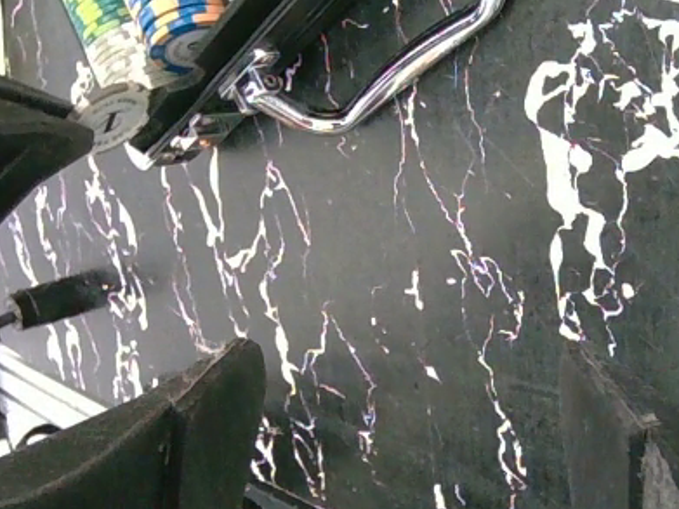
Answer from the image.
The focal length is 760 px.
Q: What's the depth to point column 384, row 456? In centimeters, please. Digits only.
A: 33.7
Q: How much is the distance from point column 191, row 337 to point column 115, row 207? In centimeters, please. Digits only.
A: 9.2
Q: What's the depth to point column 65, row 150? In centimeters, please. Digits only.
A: 29.9
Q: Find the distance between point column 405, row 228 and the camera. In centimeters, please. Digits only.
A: 29.0
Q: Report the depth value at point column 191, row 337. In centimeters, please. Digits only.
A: 43.8
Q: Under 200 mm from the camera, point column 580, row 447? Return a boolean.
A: True
